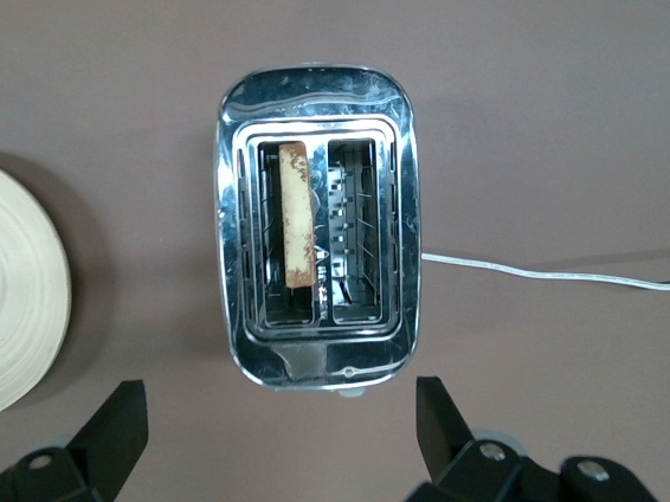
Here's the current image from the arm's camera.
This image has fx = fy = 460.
Distance from the claw tips to the toast @ (x=297, y=231) is estimated at 16.7 cm.
Lining my fingers up with the toaster @ (x=307, y=358) takes a sideways move of 0.9 cm right.
The forward distance from the fingertips along the approach axis to the toaster @ (x=307, y=358) is 18.2 cm.
